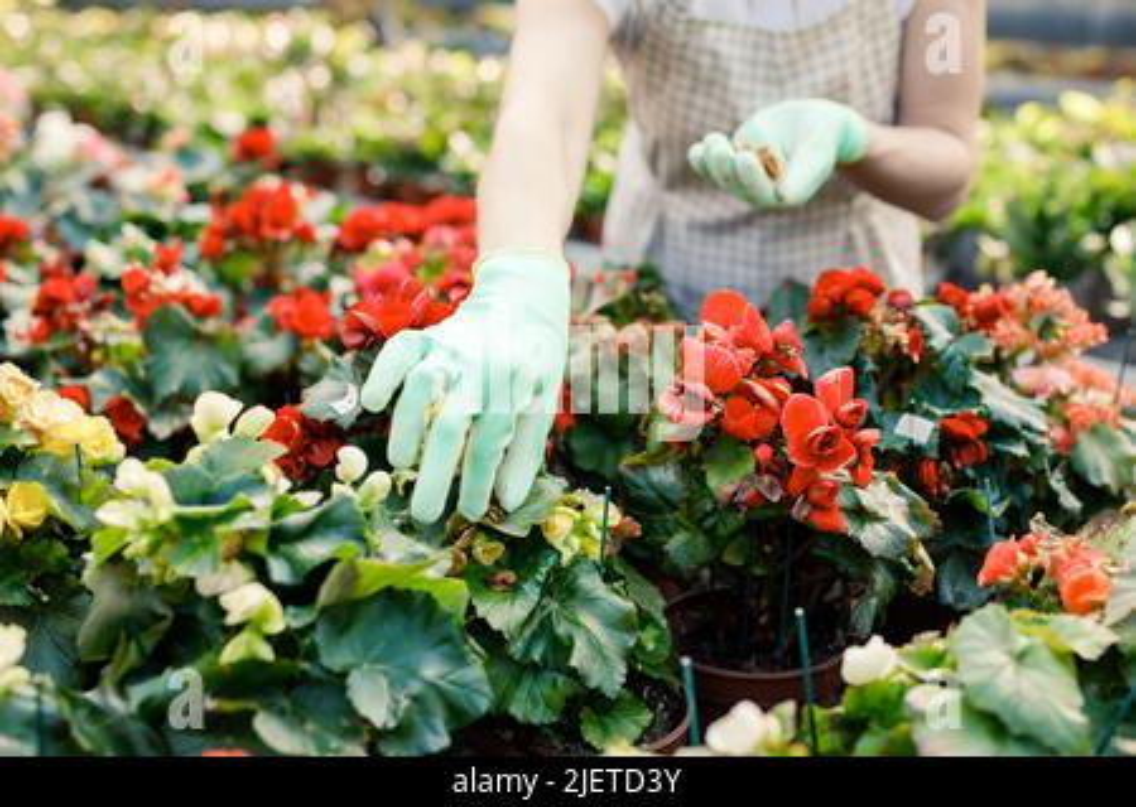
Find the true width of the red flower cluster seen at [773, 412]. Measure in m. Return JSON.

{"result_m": 0.12}

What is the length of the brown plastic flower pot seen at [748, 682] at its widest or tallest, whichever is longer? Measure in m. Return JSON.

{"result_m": 0.13}

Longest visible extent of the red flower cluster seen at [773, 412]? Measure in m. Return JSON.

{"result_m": 0.18}

